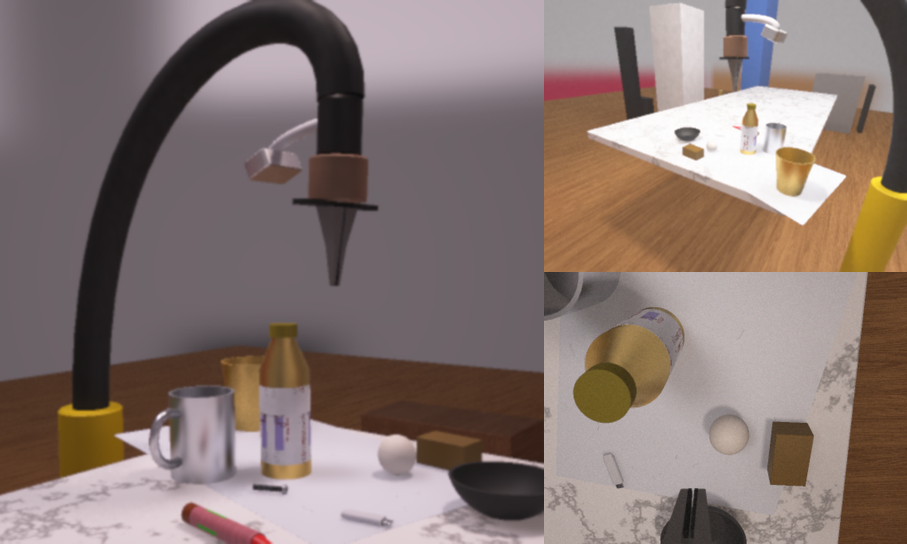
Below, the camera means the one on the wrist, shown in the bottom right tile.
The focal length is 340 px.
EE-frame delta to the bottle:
left by 0.04 m; up by 0.04 m; forward by 0.06 m
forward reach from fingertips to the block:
0.16 m
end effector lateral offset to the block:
right by 0.08 m
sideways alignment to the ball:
right by 0.02 m
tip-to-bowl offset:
right by 0.02 m; down by 0.22 m; forward by 0.18 m
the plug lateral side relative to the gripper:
left
